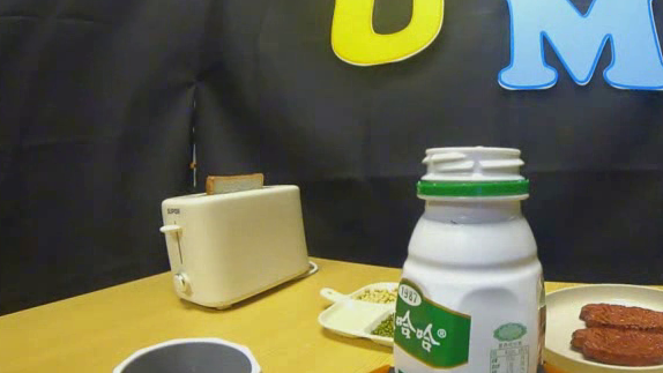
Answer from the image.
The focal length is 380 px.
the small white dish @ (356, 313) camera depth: 0.41 metres
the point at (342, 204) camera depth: 0.90 metres
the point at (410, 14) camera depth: 0.80 metres
